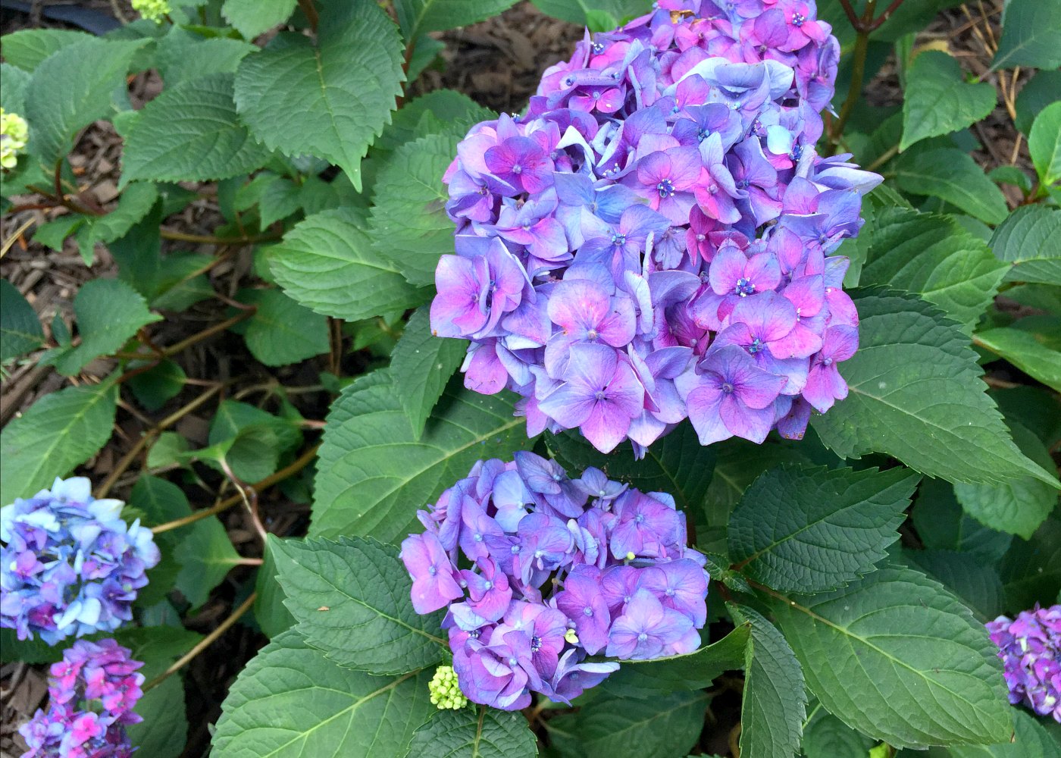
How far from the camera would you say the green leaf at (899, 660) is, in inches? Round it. It's roughly 18 in from the lens.
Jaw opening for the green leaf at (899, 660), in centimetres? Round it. Best guess: 7 cm.
